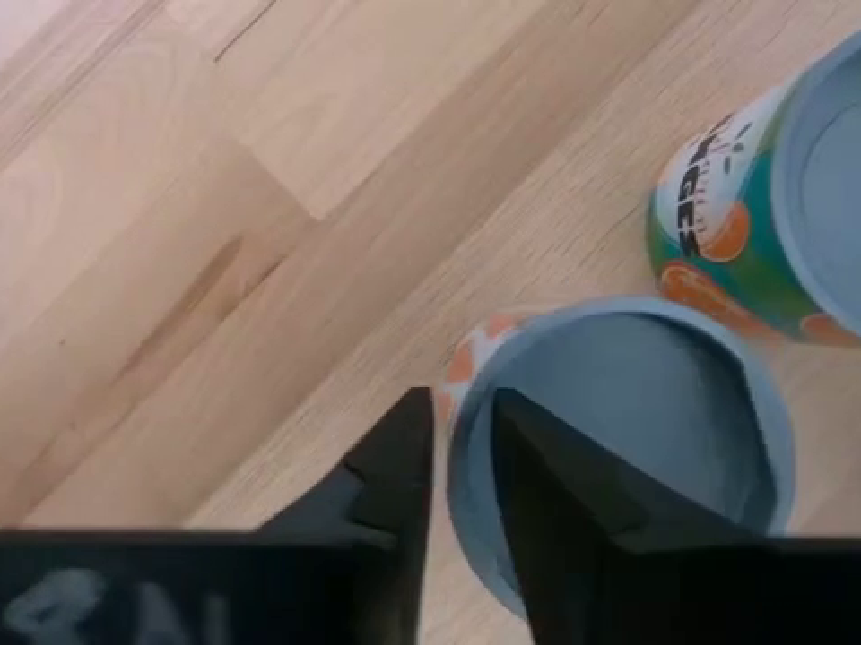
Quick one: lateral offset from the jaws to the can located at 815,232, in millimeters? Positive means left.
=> -71
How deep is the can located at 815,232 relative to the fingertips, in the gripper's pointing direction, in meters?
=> 0.019
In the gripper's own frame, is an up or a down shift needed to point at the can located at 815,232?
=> up
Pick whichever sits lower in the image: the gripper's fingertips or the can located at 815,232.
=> the gripper's fingertips
